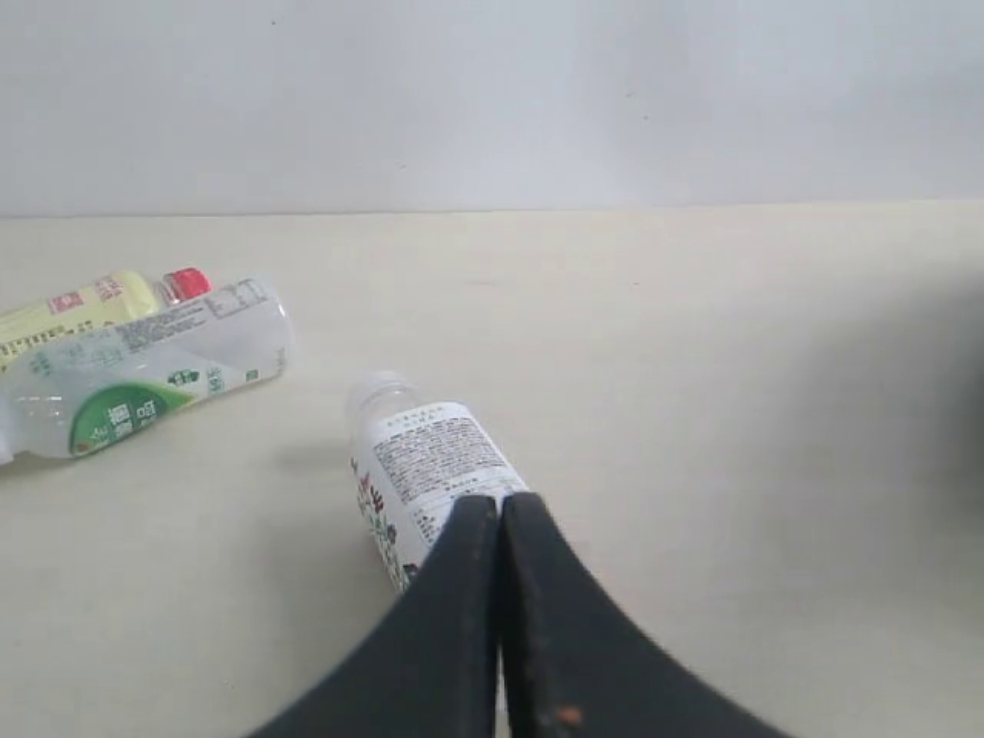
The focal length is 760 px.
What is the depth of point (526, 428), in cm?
43.4
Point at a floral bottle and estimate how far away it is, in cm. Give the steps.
Pixel: (408, 463)
Edges: (360, 506), (470, 415)
Size in the image = √((470 - 360)² + (506 - 415)²) = 143 px
Actual size ≈ 6.3 cm
Depth = focal length × actual size / size in the image = 760 × 6.3 / 143 = 33.5 cm
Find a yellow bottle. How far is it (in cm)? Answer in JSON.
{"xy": [85, 305], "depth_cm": 45.3}
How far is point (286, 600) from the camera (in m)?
0.34
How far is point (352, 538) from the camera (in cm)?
36.8
